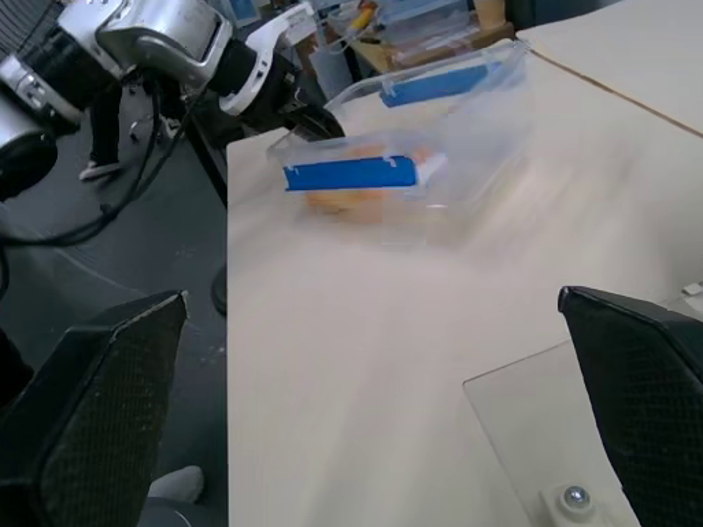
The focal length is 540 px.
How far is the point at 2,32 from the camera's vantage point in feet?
3.67

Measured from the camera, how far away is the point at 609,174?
406 millimetres

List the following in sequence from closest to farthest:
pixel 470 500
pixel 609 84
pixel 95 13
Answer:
pixel 470 500
pixel 95 13
pixel 609 84

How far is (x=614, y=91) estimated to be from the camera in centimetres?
50.5

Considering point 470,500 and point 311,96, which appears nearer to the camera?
point 470,500

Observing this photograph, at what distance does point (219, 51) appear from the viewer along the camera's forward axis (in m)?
0.42

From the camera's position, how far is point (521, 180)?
0.43 metres

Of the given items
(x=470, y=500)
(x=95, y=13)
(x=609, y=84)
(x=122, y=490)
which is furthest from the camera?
(x=609, y=84)

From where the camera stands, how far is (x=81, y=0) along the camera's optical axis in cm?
39.9

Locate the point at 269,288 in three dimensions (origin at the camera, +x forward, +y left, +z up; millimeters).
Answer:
(425, 65, -19)

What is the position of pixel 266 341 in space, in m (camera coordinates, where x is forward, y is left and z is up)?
(0.376, 0.059, -0.054)

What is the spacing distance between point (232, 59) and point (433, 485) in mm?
345

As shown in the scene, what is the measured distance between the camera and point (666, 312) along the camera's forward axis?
3.05 inches

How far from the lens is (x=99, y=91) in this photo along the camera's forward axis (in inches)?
16.45

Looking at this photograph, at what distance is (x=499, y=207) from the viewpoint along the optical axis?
0.41 meters

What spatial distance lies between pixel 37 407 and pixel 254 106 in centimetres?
41.0

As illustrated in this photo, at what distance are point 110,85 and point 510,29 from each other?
865 millimetres

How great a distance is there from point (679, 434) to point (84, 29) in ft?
1.45

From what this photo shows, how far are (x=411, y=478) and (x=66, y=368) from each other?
0.718ft

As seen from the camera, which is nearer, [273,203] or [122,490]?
[122,490]

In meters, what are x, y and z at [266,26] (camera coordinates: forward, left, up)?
(0.452, 0.071, 0.198)

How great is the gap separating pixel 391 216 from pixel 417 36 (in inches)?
31.80
